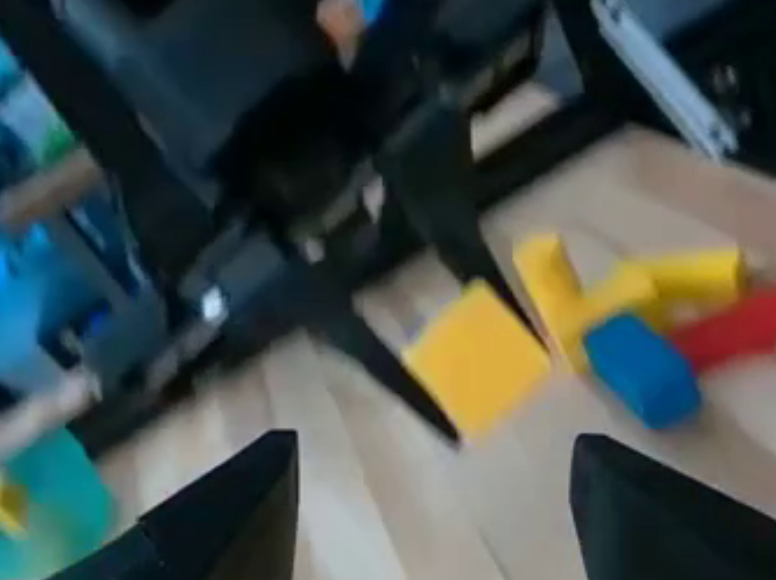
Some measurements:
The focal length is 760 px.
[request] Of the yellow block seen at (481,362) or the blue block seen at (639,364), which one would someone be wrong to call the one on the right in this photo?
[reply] The yellow block
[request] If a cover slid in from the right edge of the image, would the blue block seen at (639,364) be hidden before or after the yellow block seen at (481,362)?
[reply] Before
